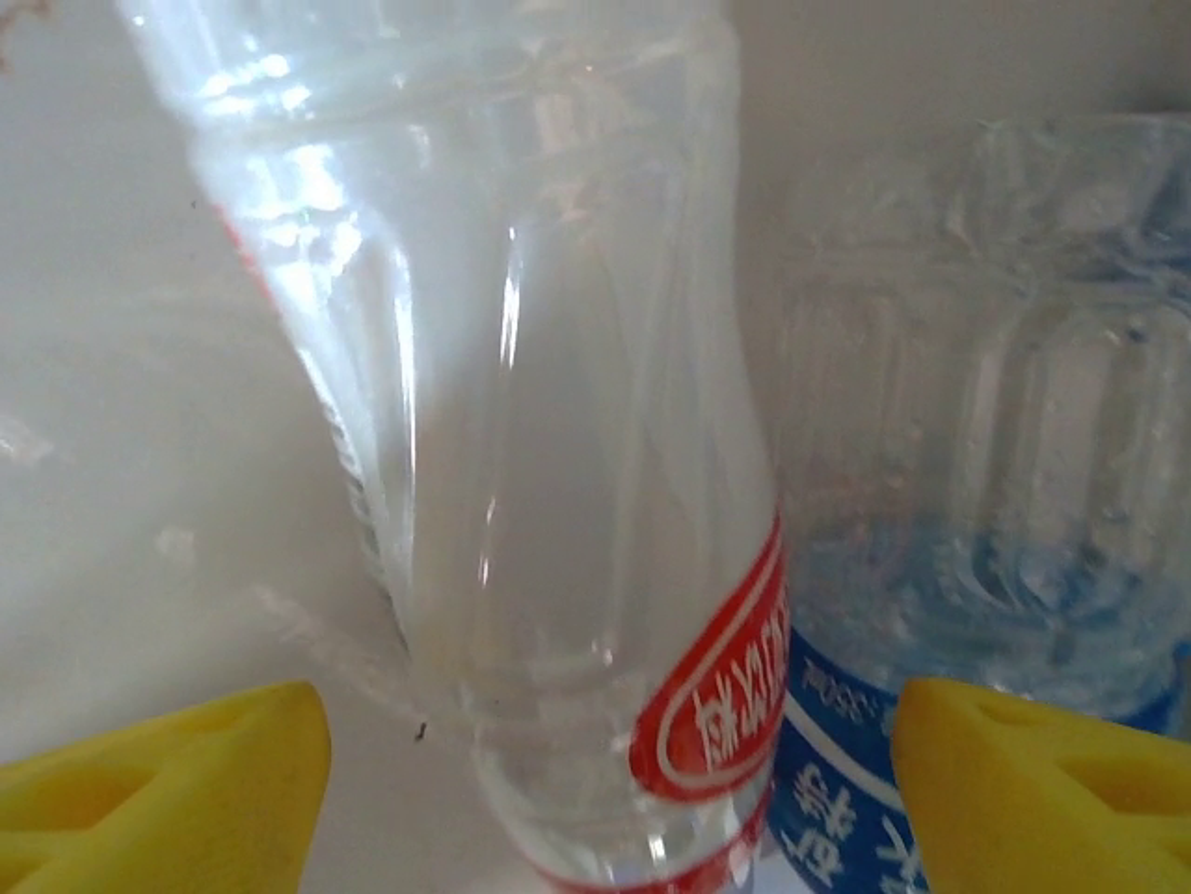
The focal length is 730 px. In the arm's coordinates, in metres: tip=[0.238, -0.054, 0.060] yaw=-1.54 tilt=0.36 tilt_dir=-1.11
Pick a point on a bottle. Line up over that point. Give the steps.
Bottle: pixel (626, 632)
Where the gripper would land: (608, 718)
Gap right in the image ≈ 0.001 m
Gap up in the image ≈ 0.015 m
Image right, in the arm's axes = (cos(yaw), sin(yaw)) = (cos(-1.54), sin(-1.54)) = (0.031, -1.000)
Image up, in the arm's axes = (-sin(yaw), cos(yaw)) = (1.000, 0.031)
Move = gap right * image right + gap up * image up = 0.001 * (0.031, -1.000) + 0.015 * (1.000, 0.031) = (0.015, -0.001) m
New position = tip + move = (0.238, -0.054) + (0.015, -0.001) = (0.253, -0.055) m
Distance to move = sqrt(0.015^2 + (-0.001)^2) = 0.015 m
Lined up before moving (within 0.02 m)? 0.015 < 0.02, so yes
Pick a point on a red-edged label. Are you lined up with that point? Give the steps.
Red-edged label: pixel (704, 734)
Where the gripper would land: (608, 718)
Gap right in the image ≈ 0.010 m
Gap up in the image ≈ 0.001 m
Image right, in the arm's axes = (cos(yaw), sin(yaw)) = (cos(-1.54), sin(-1.54)) = (0.031, -1.000)
Image up, in the arm's axes = (-sin(yaw), cos(yaw)) = (1.000, 0.031)
Move = gap right * image right + gap up * image up = 0.010 * (0.031, -1.000) + 0.001 * (1.000, 0.031) = (0.001, -0.010) m
New position = tip + move = (0.238, -0.054) + (0.001, -0.010) = (0.239, -0.064) m
Distance to move = sqrt(0.001^2 + (-0.010)^2) = 0.010 m
Lined up (within 0.02 m)? 0.010 < 0.02, so yes
